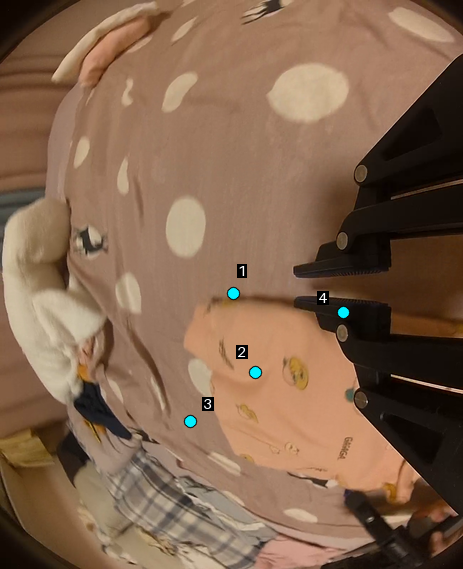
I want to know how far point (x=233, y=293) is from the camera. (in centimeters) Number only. 19.9
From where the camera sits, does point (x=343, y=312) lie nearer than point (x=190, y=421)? yes
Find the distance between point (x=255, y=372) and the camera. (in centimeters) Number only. 14.7
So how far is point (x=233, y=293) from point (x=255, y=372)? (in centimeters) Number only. 7.7
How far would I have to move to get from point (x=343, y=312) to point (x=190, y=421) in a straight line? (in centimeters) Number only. 34.5
